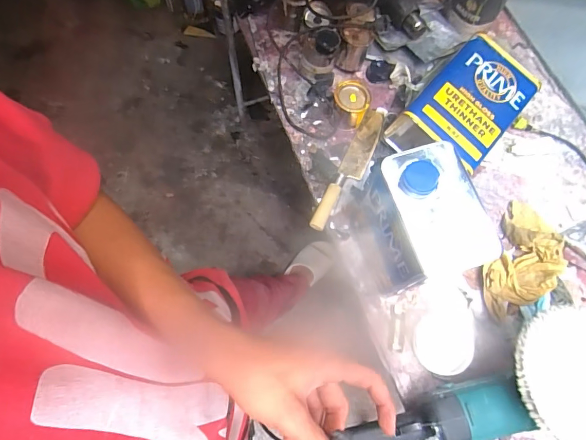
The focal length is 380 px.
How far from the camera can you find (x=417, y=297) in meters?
0.69

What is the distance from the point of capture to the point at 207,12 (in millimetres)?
1768

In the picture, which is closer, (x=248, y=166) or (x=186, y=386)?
(x=186, y=386)

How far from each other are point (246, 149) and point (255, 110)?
0.18 m

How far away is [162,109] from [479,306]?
1481 mm

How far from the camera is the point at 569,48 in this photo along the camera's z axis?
1.23m

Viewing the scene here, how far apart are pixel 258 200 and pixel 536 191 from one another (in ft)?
3.13

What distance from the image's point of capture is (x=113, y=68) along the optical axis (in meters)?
1.73

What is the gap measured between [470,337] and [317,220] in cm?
32.9

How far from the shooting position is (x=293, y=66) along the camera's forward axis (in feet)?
2.75

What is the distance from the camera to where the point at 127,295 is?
30.2 cm

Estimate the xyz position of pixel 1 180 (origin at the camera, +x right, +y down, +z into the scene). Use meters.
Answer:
(-0.181, -0.024, 0.235)

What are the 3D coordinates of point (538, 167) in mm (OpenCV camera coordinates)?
(496, -105, 767)

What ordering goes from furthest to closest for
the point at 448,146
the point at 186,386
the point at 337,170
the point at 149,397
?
the point at 337,170
the point at 448,146
the point at 186,386
the point at 149,397

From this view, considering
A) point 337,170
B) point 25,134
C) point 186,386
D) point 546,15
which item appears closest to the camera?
point 25,134

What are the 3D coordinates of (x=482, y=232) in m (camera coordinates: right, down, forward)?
(0.339, 0.022, 0.677)

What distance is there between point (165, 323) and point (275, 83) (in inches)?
26.23

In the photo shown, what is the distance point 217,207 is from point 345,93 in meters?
0.84

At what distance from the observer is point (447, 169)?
668 millimetres

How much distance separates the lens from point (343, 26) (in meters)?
0.80

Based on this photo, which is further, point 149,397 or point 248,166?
point 248,166

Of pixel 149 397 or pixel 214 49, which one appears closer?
pixel 149 397

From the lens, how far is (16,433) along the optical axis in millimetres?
199
